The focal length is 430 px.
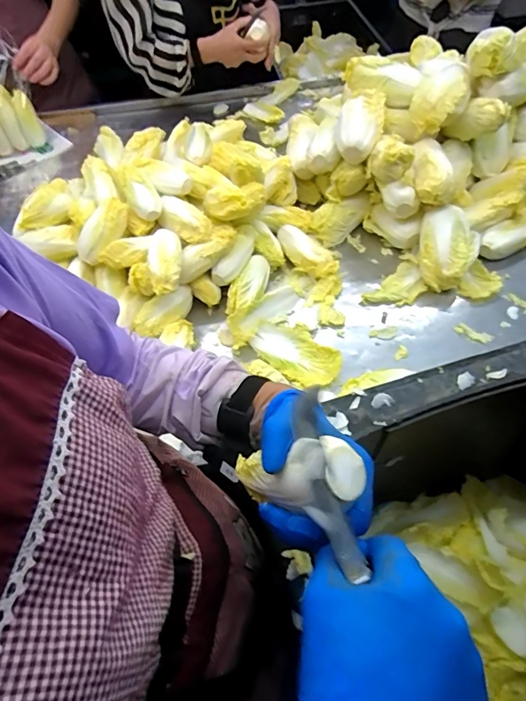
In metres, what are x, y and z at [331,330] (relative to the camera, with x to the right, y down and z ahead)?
(0.125, -0.037, 0.785)

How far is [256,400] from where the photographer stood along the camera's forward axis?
1.268ft

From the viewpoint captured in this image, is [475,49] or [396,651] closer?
[396,651]

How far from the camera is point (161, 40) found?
3.734 ft

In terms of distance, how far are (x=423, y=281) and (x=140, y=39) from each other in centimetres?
97.9

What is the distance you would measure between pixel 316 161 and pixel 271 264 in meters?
0.223

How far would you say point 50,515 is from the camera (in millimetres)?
206

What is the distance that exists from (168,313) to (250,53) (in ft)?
2.713

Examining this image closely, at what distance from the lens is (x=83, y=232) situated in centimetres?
78.3

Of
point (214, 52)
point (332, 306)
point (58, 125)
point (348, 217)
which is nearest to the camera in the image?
point (332, 306)

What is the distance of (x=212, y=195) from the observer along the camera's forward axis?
0.791m

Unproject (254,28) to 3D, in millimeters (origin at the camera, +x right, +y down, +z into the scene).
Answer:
(-23, -850, 1129)

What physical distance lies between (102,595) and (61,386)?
0.111m

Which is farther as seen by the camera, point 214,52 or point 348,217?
point 214,52

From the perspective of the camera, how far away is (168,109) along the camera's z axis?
1321mm

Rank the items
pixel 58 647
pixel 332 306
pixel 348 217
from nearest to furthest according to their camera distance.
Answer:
pixel 58 647, pixel 332 306, pixel 348 217

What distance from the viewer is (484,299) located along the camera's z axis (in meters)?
0.819

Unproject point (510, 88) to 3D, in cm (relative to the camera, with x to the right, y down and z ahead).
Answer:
(47.8, -50.6, 82.7)

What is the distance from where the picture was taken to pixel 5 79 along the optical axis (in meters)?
1.086

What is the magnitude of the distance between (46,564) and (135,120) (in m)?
1.403

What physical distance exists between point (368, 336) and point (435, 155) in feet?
1.208

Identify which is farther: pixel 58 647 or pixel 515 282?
pixel 515 282

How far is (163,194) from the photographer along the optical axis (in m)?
0.806
